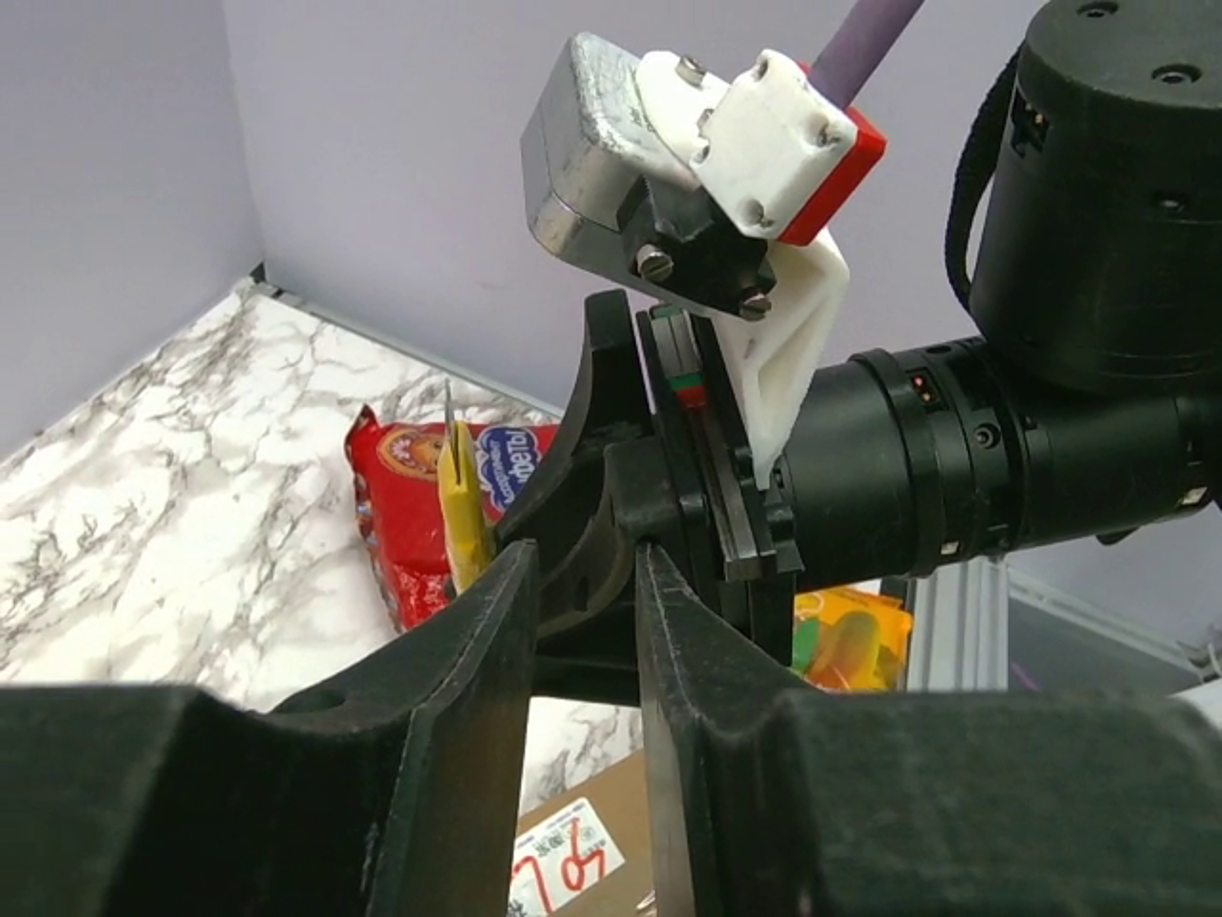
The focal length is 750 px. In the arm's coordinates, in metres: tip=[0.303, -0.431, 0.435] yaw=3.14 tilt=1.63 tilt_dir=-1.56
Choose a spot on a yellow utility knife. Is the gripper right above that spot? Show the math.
Yellow utility knife: at (468, 535)
Spot straight below the gripper: below the image
Error right in the image ≈ -0.024 m
Error up in the image ≈ 0.017 m
Image right, in the arm's axes = (cos(yaw), sin(yaw)) = (cos(3.14), sin(3.14)) = (-1.000, 0.002)
Image up, in the arm's axes = (-sin(yaw), cos(yaw)) = (-0.002, -1.000)
Move = error right × image right + error up × image up = -0.024 × (-1.000, 0.002) + 0.017 × (-0.002, -1.000) = (0.024, -0.017) m
New position = tip + move = (0.303, -0.431) + (0.024, -0.017) = (0.327, -0.448) m
Distance to move = √(0.024² + (-0.017)²) = 0.029 m
Lined up (within 0.02 m)? 0.029 ≥ 0.02, so no
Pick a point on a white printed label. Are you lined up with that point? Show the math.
White printed label: at (566, 854)
Spot straight below the gripper: below the image
Error right in the image ≈ 0.042 m
Error up in the image ≈ 0.035 m
Image right, in the arm's axes = (cos(yaw), sin(yaw)) = (cos(3.14), sin(3.14)) = (-1.000, 0.002)
Image up, in the arm's axes = (-sin(yaw), cos(yaw)) = (-0.002, -1.000)
Move = error right × image right + error up × image up = 0.042 × (-1.000, 0.002) + 0.035 × (-0.002, -1.000) = (-0.042, -0.035) m
New position = tip + move = (0.303, -0.431) + (-0.042, -0.035) = (0.261, -0.466) m
Distance to move = √((-0.042)² + (-0.035)²) = 0.055 m
Lined up (within 0.02 m)? 0.055 ≥ 0.02, so no
